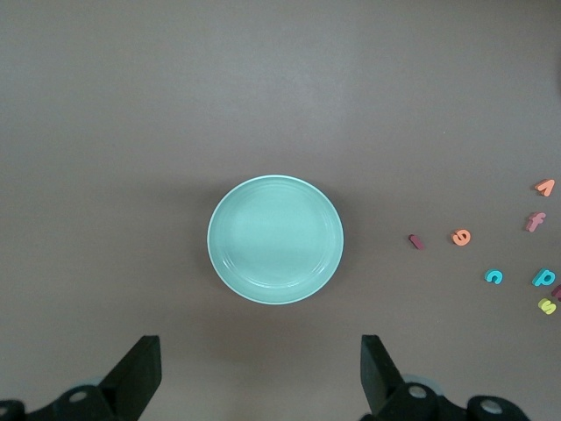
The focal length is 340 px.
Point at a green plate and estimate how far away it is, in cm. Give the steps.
Position in the image: (275, 237)
Endpoints: (207, 239), (343, 239)
Span in pixels = 343 − 207 = 136 px
Real span ≈ 19.7 cm
Distance = focal length × real span ÷ span in pixels = 340 × 19.7 ÷ 136 = 49.2 cm
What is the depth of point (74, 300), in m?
0.54
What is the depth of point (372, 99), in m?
0.47
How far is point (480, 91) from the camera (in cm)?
47.5
